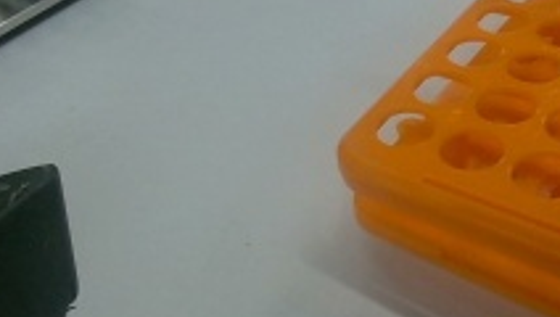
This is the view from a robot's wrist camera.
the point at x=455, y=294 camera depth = 19 cm
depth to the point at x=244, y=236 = 23 cm
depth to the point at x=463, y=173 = 16 cm
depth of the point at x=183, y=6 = 39 cm
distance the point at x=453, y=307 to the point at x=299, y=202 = 8 cm
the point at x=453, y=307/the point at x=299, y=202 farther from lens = the point at x=299, y=202
